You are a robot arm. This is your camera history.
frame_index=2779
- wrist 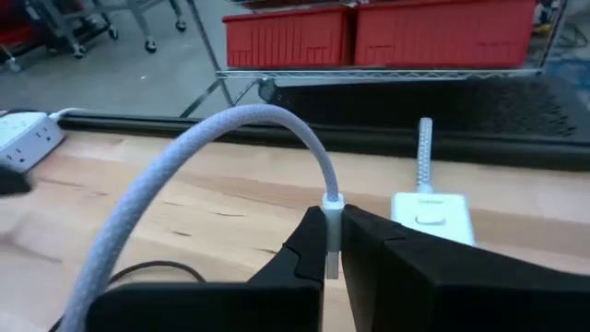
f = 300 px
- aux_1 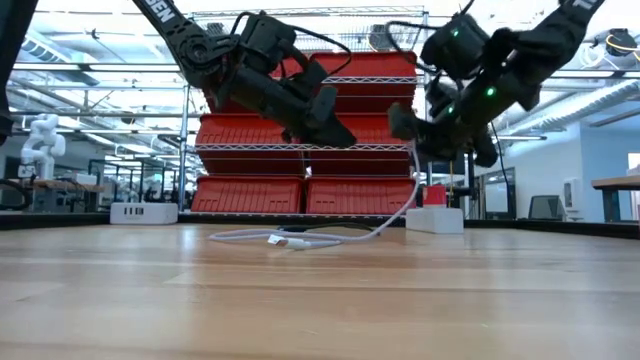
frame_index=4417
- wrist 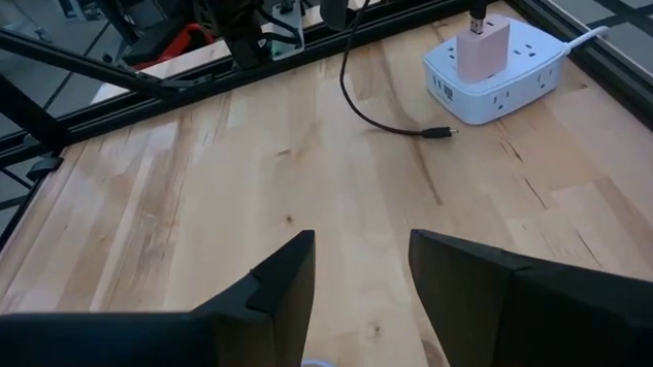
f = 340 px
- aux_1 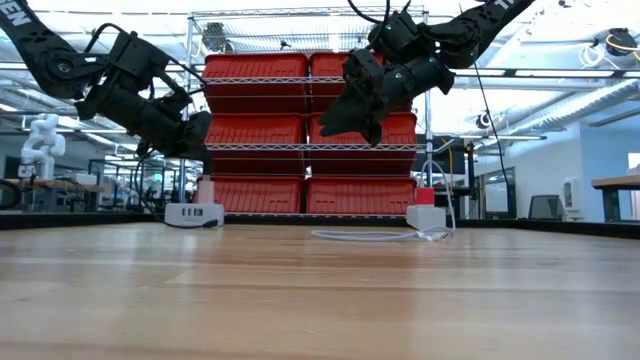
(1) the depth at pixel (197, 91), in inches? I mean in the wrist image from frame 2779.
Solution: 86.2
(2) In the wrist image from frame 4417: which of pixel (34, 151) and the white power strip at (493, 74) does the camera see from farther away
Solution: pixel (34, 151)
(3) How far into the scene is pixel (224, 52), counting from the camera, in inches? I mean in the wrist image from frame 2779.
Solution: 54.5
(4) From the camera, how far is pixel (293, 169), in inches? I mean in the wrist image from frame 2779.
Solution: 12.0
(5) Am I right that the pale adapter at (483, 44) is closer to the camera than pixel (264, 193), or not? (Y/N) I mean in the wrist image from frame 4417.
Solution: Y
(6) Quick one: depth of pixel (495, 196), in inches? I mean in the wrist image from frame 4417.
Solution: 11.0
